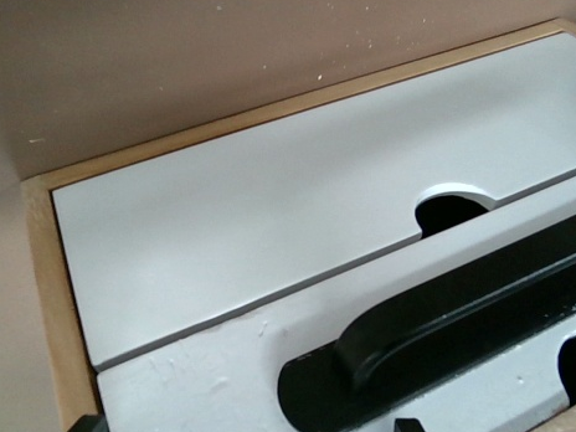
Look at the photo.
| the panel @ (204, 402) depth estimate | 17 cm |
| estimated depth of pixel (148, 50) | 22 cm |
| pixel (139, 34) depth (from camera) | 21 cm |
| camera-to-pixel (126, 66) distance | 22 cm |
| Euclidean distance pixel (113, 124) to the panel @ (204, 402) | 14 cm |
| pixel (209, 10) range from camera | 22 cm |
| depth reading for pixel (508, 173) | 24 cm |
